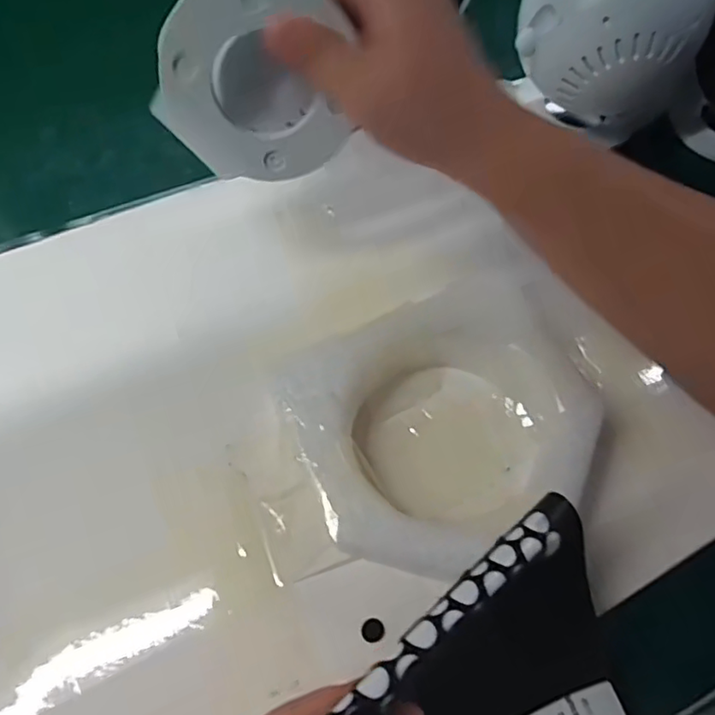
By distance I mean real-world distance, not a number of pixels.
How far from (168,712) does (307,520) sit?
100mm

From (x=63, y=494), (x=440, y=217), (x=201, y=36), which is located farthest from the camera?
(x=440, y=217)

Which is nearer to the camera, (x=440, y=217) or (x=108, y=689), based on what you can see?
(x=108, y=689)

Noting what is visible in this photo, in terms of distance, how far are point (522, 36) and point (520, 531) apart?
0.323 metres

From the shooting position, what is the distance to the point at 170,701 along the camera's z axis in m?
0.258

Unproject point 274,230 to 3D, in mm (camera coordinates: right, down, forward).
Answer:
(-52, -81, 367)

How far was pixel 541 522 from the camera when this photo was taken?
0.742 feet

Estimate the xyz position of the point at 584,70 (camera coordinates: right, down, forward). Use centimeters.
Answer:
(14.3, -18.1, 36.3)

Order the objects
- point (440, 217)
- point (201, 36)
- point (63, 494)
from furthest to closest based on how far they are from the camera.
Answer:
point (440, 217), point (63, 494), point (201, 36)

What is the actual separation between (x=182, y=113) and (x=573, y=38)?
0.246 metres

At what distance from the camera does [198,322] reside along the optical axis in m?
0.363

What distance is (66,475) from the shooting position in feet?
1.027

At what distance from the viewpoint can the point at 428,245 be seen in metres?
0.351

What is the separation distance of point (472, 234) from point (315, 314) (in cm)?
10.8

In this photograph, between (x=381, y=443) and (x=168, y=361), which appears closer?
(x=381, y=443)

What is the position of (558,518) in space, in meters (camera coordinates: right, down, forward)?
(0.079, 0.064, 0.230)

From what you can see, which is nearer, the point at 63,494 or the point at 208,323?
the point at 63,494

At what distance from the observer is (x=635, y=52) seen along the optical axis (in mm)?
346

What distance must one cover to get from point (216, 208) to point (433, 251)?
0.138 meters

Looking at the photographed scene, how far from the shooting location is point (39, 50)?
35.34 inches

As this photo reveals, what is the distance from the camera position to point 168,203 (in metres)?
0.359

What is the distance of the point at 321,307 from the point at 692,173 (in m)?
0.310

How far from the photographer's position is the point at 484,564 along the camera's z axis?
21.2cm
